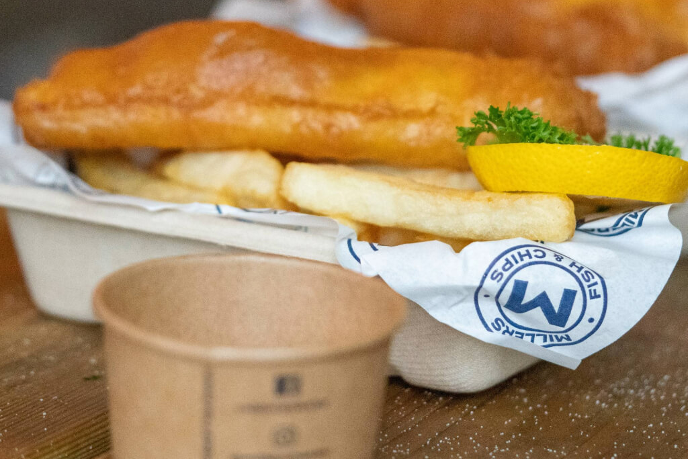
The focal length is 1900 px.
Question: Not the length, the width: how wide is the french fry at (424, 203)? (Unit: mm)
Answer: 12 millimetres.

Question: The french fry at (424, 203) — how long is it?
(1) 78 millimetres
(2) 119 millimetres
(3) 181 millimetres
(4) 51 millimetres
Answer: 1

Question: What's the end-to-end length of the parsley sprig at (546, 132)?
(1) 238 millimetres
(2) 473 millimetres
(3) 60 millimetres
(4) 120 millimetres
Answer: 3

